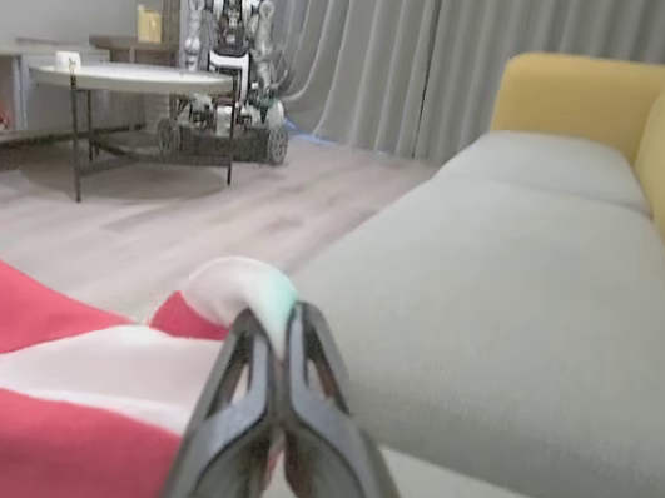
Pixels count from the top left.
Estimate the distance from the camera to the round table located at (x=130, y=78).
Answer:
7.2 ft
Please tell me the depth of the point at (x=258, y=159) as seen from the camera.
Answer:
10.4 ft
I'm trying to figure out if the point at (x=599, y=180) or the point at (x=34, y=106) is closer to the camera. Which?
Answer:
the point at (x=599, y=180)
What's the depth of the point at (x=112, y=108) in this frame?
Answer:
10.9 ft
